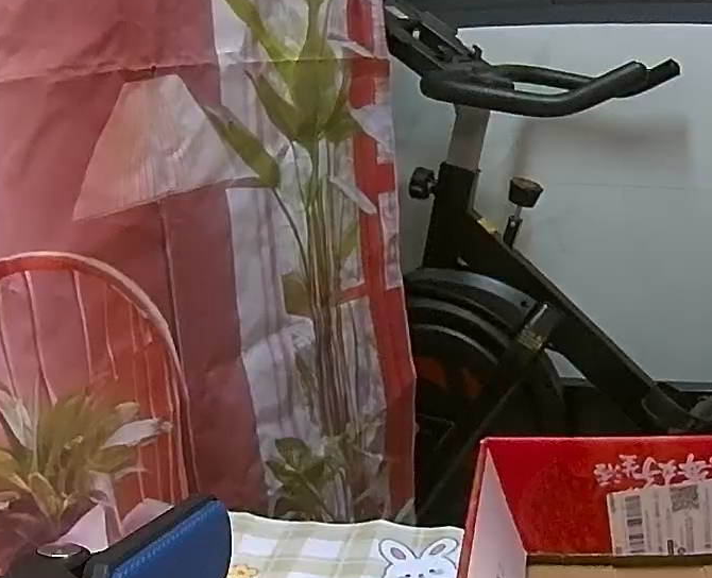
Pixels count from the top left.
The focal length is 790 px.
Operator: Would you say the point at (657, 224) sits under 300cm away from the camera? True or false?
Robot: True
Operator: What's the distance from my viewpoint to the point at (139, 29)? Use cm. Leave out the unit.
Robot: 73.2
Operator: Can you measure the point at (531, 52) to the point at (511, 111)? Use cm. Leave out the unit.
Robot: 53.1
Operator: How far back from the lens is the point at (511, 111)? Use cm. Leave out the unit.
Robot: 100.8
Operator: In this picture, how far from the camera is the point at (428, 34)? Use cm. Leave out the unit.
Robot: 129.7
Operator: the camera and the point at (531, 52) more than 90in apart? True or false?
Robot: False
